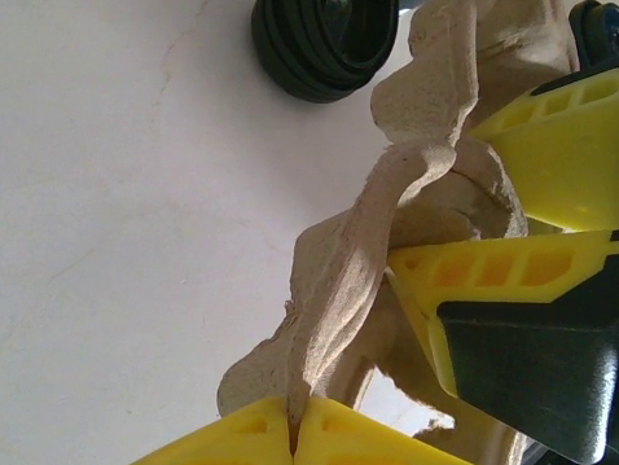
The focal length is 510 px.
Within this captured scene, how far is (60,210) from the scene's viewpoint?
0.251 metres

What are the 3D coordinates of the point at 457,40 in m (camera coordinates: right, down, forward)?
(0.038, -0.050, 0.134)

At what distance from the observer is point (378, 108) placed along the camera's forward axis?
159 mm

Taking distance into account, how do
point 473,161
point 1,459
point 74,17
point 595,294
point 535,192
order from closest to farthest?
point 595,294
point 473,161
point 535,192
point 1,459
point 74,17

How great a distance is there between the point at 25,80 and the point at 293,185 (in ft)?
0.553

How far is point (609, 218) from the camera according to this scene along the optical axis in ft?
0.536

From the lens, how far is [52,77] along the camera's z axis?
26.0 cm

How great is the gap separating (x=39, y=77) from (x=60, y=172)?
5.1 centimetres

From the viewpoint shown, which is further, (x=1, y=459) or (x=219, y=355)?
(x=219, y=355)

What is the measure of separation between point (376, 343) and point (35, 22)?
0.790 feet

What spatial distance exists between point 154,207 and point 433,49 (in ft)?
0.619

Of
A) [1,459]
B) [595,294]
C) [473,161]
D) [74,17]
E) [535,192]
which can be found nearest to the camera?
[595,294]

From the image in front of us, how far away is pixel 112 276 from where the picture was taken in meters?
0.261

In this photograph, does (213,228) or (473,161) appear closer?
(473,161)

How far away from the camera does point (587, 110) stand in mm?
145

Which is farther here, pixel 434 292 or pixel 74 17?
pixel 74 17

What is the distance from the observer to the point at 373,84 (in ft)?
1.335

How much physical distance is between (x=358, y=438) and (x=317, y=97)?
0.289 meters

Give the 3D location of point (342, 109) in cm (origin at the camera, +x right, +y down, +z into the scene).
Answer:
(2.4, -9.2, 38.4)

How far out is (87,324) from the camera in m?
0.250

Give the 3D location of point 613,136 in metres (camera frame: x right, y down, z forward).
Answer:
(0.085, -0.027, 0.146)

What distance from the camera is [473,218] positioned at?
144 mm

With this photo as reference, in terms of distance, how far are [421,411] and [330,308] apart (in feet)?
1.053
